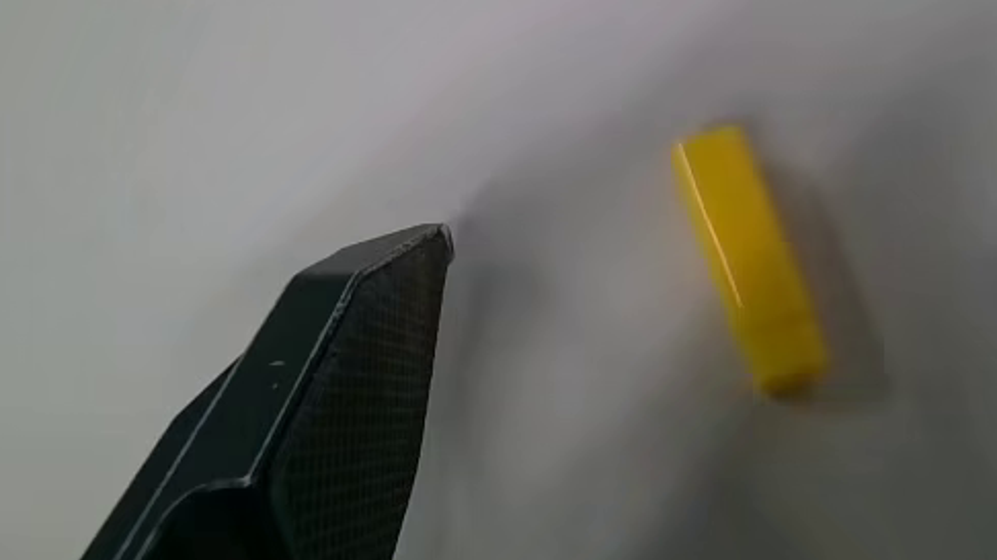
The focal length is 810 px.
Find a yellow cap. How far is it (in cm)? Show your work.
Location: (741, 238)
Endpoints: (704, 134), (798, 387)
Span in pixels = sqrt((798 - 704)**2 + (387 - 134)**2) = 270 px
Physical span ~ 3.5 cm
Distance from the camera = focal length * physical span / span in pixels = 810 * 3.5 / 270 = 10.5 cm
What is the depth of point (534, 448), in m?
0.100
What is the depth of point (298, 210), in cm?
11.6
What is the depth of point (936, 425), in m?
0.099
